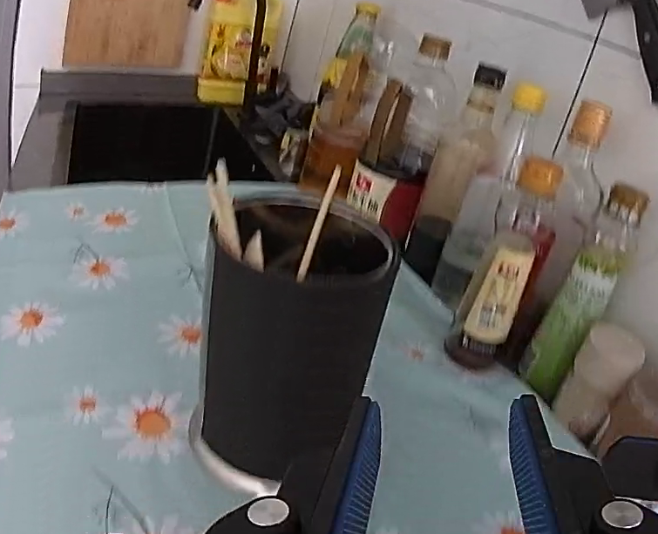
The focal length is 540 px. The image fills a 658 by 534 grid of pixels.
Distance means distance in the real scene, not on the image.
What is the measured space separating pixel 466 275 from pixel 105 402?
369 millimetres

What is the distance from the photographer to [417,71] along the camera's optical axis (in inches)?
22.28

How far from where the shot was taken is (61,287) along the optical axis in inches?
18.21

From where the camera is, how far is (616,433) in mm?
368

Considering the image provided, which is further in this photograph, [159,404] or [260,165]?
[260,165]

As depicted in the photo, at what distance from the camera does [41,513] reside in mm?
273

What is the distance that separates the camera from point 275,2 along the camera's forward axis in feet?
3.354

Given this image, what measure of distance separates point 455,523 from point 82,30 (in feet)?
3.392

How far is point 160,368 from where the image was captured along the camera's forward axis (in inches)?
16.03

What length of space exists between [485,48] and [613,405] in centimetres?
42.5

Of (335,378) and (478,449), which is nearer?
(335,378)

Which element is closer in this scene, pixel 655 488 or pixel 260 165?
pixel 655 488

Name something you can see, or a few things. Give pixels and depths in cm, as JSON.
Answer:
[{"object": "dark sink", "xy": [140, 145], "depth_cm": 102.3}, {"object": "tabletop", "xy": [37, 393], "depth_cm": 35.3}, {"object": "black faucet", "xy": [258, 33], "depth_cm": 93.3}, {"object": "daisy cloth", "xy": [44, 324], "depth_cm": 41.7}, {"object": "black holder", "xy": [294, 341], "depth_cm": 26.6}]

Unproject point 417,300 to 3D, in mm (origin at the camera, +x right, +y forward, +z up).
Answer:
(92, 562, -36)

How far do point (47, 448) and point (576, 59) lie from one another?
55.8 cm

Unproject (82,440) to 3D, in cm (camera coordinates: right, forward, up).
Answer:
(-17.5, 33.0, -11.4)

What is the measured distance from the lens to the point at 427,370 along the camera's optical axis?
0.464 metres

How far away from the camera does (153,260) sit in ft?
1.744
